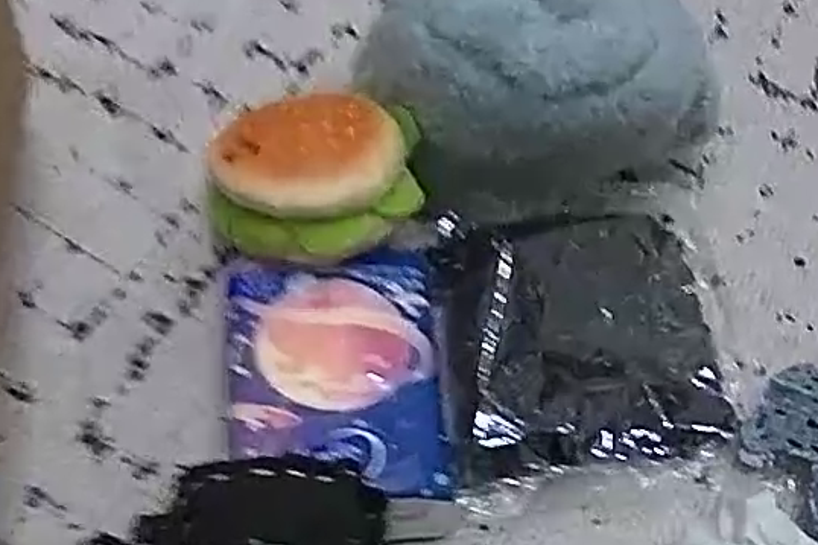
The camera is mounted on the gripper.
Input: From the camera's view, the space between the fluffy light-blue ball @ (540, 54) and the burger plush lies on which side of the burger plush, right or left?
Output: Right.
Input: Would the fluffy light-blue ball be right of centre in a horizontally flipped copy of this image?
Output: No.
